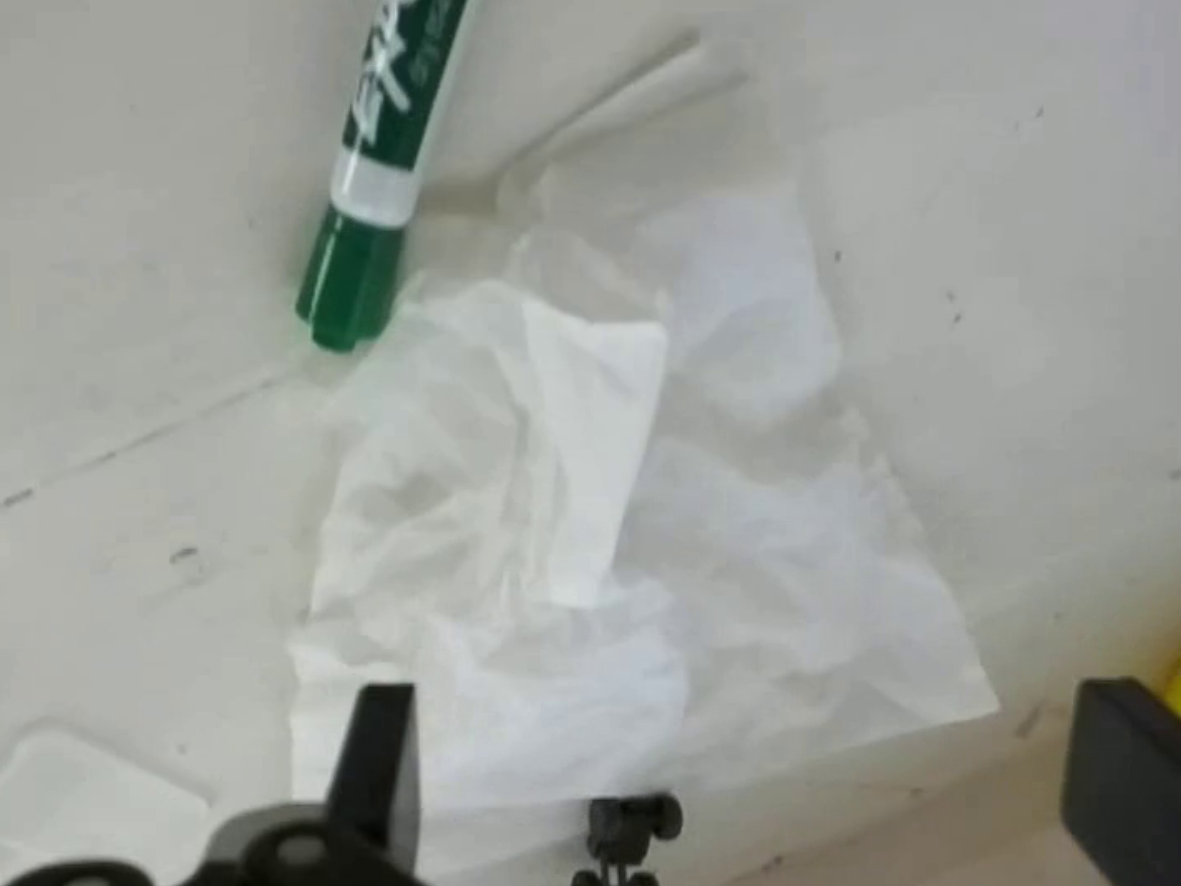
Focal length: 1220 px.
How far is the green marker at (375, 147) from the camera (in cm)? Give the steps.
True size ≈ 1.6 cm
Opposite edges: (340, 138), (422, 159)
Size in the image = sqrt((422 - 340)^2 + (159 - 138)^2) = 85 px
Depth = focal length * true size / size in the image = 1220 * 1.6 / 85 = 23.0 cm
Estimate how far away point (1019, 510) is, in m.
0.336
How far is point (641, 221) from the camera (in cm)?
26.4
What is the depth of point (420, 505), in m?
0.288
